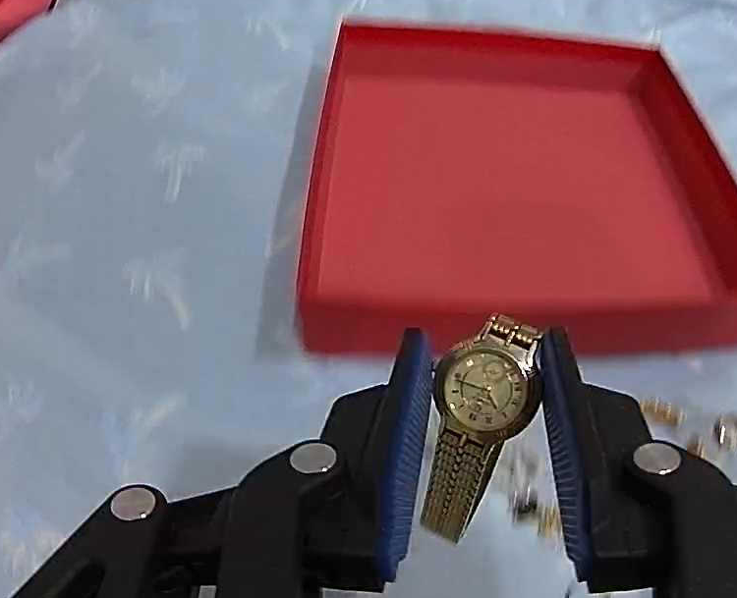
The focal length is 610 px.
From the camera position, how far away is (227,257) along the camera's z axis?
0.327 metres

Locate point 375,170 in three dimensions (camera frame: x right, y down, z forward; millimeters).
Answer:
(4, -79, 370)

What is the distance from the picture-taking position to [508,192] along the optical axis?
36.0 cm

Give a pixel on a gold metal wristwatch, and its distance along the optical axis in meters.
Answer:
(483, 408), 0.119 meters

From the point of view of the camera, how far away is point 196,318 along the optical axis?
0.302 m

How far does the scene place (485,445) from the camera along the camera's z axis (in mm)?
123

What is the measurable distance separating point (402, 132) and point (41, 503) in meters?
0.312

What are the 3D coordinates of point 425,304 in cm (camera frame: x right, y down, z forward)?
(2.4, 0.2, 25.1)

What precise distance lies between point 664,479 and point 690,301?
21.0 centimetres

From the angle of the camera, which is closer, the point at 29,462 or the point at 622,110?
the point at 29,462

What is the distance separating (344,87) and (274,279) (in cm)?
17.5

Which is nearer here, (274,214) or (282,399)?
(282,399)

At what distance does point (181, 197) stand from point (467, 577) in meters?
0.260

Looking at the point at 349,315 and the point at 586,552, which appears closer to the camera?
the point at 586,552

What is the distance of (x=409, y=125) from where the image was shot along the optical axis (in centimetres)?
39.6

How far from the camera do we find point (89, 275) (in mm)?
314

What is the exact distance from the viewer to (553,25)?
0.453 metres

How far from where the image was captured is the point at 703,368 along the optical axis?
0.283m
